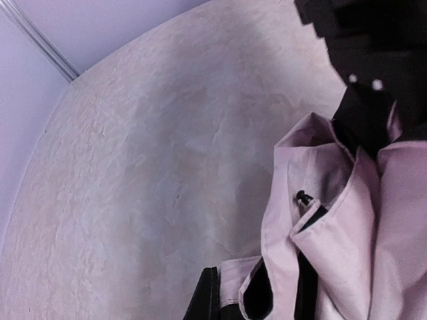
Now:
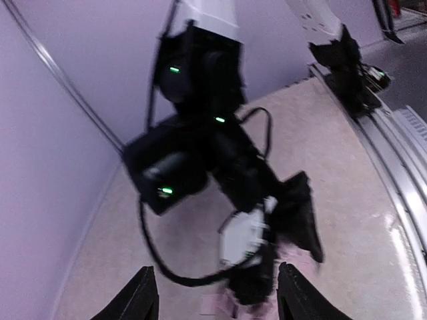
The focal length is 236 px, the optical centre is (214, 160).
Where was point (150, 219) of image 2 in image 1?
[100, 136]
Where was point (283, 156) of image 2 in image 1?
hidden
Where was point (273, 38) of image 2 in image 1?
out of view
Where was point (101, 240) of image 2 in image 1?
[36, 186]
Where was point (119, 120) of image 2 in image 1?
[66, 34]
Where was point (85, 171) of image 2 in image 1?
[21, 99]
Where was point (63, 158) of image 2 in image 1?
out of view
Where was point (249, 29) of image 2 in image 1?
out of view
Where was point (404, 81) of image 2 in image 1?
out of view
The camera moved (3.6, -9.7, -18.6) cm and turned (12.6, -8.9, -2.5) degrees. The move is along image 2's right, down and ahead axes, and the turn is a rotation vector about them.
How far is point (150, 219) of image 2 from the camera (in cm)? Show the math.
In image 1: (100, 136)
Lens distortion: too large to triangulate
Depth by eye ≈ 48.7 cm
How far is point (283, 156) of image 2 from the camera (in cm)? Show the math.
In image 1: hidden, so can't triangulate
Depth by eye ≈ 42.0 cm
